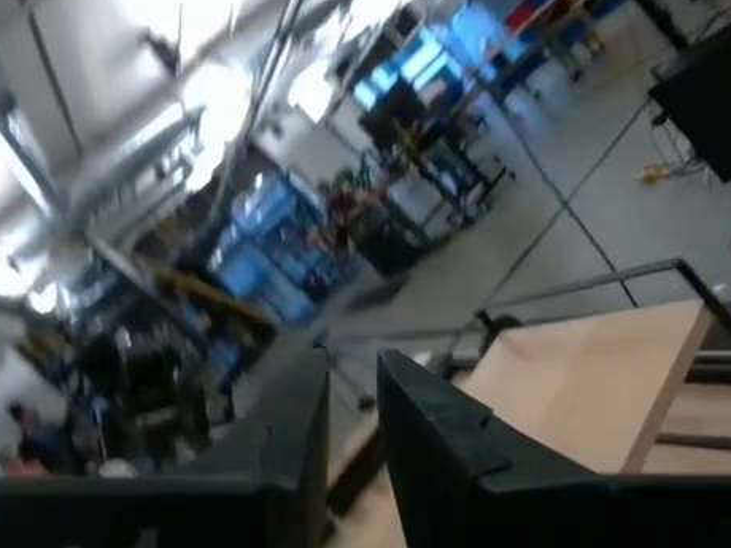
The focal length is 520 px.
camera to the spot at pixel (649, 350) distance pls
Roughly 1.2 ft
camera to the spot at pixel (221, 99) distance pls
Roughly 15.1 ft
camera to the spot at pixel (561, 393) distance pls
Roughly 1.3 ft
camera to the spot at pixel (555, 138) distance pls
Roughly 16.7 ft
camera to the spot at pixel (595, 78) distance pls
Roughly 17.5 ft
